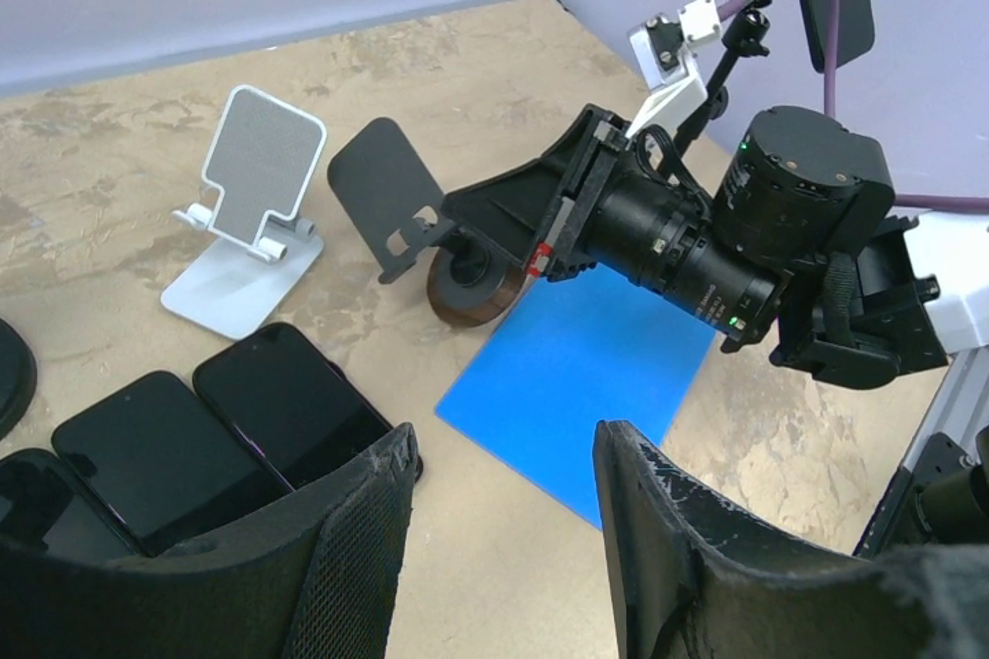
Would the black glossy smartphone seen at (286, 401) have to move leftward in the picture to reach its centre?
no
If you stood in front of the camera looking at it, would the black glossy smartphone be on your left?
no
